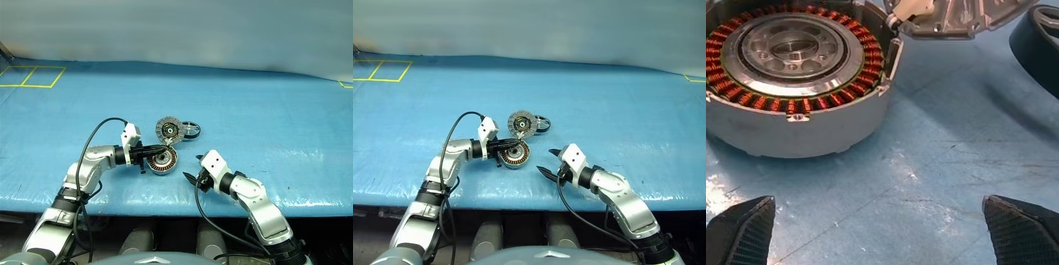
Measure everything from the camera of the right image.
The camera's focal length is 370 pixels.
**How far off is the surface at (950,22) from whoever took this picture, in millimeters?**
152 mm.

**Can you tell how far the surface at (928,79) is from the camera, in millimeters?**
198 mm.

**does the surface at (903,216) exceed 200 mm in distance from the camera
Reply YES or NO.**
NO.

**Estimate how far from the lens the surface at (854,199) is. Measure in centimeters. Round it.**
14 cm.

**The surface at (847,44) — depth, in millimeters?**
164 mm.

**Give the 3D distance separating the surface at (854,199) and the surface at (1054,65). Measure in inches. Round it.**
4 in.

